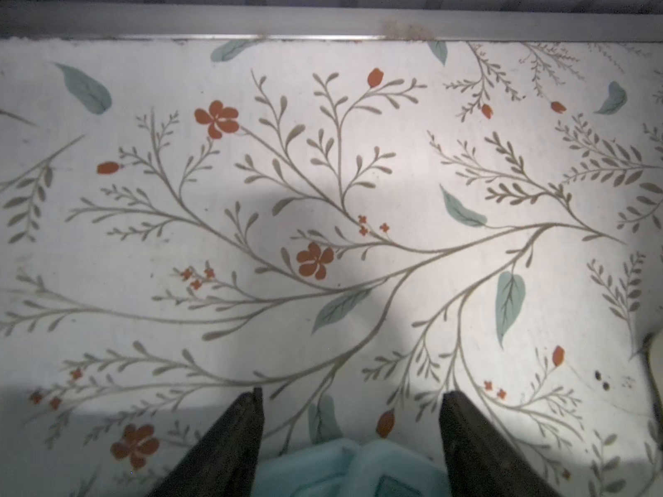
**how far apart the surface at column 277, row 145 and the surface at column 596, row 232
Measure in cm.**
About 16.4 centimeters.

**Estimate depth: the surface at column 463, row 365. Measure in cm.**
About 11.7 centimeters.

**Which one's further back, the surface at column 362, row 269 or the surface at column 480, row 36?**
The surface at column 480, row 36.

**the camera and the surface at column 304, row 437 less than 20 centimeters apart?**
Yes.

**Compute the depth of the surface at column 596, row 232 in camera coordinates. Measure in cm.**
About 13.4 centimeters.

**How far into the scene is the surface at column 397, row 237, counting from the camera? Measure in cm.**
About 12.6 centimeters.

